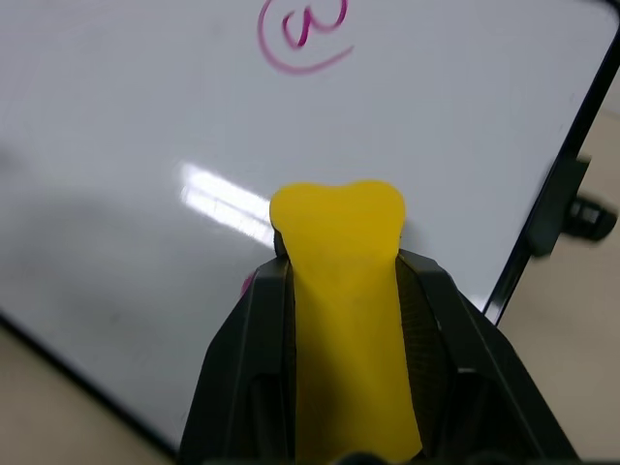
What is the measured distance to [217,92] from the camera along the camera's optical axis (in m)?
0.149

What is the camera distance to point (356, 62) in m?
0.145

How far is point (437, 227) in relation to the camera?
0.404 feet

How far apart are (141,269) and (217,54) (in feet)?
0.296

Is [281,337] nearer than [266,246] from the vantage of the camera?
Yes

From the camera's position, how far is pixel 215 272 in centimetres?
12.9

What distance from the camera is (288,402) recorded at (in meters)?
0.066

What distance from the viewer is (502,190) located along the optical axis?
0.124 m

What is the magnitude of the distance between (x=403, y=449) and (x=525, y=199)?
0.085m

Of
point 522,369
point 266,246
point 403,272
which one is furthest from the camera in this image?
point 266,246

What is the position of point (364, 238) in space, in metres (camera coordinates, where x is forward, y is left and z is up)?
(0.099, -0.015, -0.002)

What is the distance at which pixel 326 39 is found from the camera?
5.89 inches

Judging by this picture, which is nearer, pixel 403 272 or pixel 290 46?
pixel 403 272

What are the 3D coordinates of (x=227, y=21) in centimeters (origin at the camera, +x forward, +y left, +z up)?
(15.8, 3.2, 8.8)

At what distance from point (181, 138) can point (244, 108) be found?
26 mm

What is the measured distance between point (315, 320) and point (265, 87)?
96mm

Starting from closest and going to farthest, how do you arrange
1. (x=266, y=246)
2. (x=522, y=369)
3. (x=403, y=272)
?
1. (x=522, y=369)
2. (x=403, y=272)
3. (x=266, y=246)

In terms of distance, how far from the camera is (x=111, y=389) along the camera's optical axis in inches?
4.77

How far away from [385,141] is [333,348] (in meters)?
0.077

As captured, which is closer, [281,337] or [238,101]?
[281,337]

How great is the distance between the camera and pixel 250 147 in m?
0.141

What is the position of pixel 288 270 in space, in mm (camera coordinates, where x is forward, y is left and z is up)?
(92, 4, -9)

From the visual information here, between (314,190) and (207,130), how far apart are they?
62 millimetres
